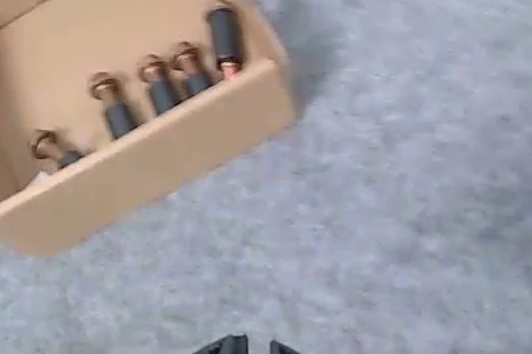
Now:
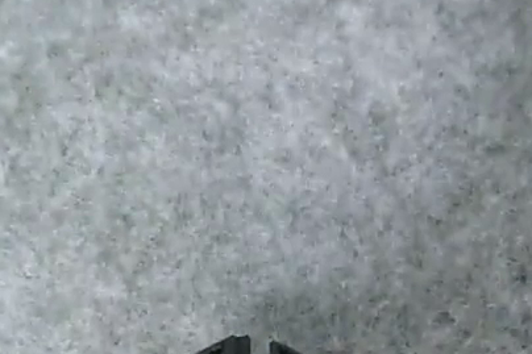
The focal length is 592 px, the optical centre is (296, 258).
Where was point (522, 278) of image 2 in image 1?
out of view
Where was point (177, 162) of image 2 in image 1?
out of view
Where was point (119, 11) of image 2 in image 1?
out of view
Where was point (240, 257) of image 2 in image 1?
out of view
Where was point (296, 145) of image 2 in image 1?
out of view
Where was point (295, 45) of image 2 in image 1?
out of view
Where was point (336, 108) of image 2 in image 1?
out of view
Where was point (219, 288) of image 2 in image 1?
out of view
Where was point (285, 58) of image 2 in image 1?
out of view
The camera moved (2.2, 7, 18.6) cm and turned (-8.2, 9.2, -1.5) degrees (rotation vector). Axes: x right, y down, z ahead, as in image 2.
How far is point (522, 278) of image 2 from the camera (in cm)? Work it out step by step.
In image 1: out of view, so can't triangulate
Estimated depth ≈ 13.9 cm
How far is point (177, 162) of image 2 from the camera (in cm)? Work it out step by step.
In image 1: out of view, so can't triangulate
Estimated depth ≈ 14.3 cm
